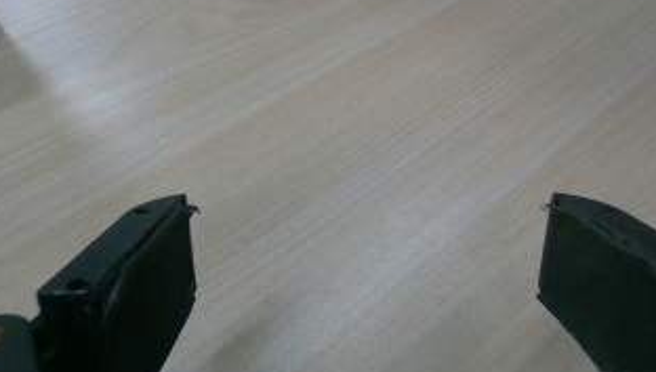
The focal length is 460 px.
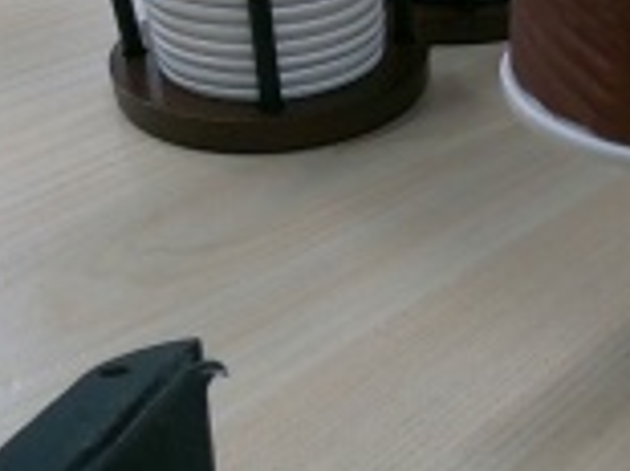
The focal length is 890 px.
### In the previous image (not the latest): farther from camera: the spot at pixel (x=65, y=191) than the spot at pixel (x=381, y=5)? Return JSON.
{"value": false}

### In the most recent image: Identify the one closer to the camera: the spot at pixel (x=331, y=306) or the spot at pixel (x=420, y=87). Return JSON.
{"value": "spot at pixel (x=331, y=306)"}

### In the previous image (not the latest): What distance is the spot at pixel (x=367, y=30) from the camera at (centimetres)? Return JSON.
{"value_cm": 19.4}

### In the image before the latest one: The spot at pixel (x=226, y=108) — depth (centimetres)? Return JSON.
{"value_cm": 16.8}

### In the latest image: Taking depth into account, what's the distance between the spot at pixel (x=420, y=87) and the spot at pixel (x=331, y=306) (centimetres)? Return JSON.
{"value_cm": 11.4}

